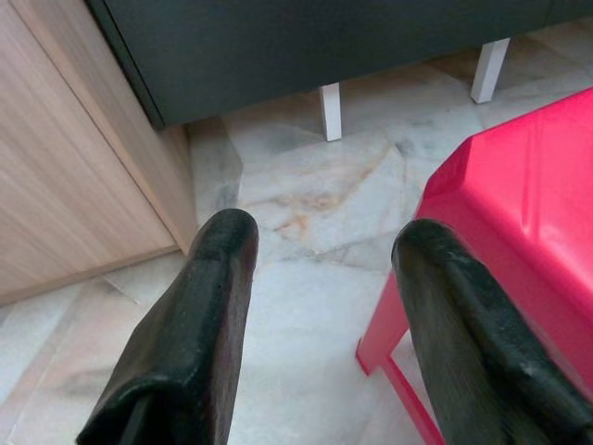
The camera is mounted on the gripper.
The 3D distance between point 52,225 and the stool located at 519,203 comes to 24.9 inches.
Depth-wise, of the stool located at 519,203 and point 484,313, the nearer is point 484,313.
The depth at point 347,336 is 25.6 inches.
Of point 52,225 and point 499,253, the lower depth value goes to point 499,253.
In camera coordinates, point 16,422 has a depth of 25.0 inches.
Point 69,123 lies at roughly 18.4 inches from the camera.
